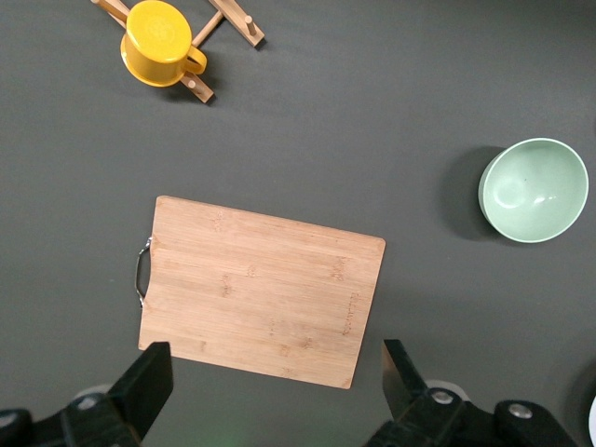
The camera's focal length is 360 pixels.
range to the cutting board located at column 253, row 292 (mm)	536
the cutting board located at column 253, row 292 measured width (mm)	327
